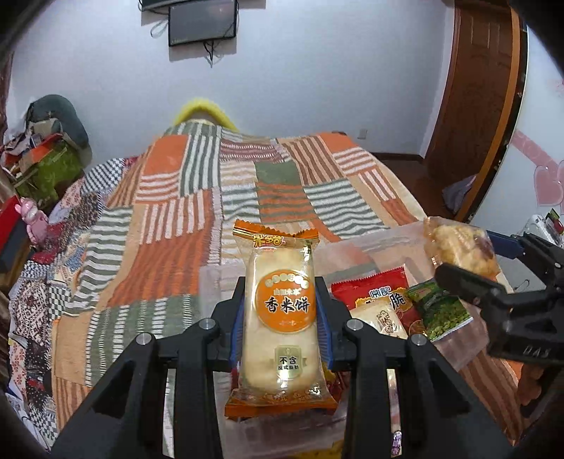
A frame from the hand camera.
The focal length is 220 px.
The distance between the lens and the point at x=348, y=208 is 461 mm.
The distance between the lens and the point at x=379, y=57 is 1146 mm.
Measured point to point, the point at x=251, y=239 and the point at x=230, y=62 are 1397 mm apart.
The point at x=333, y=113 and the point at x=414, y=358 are 1703 mm apart.
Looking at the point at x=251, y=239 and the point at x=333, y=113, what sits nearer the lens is the point at x=251, y=239.
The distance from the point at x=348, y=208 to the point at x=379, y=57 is 1551 mm.
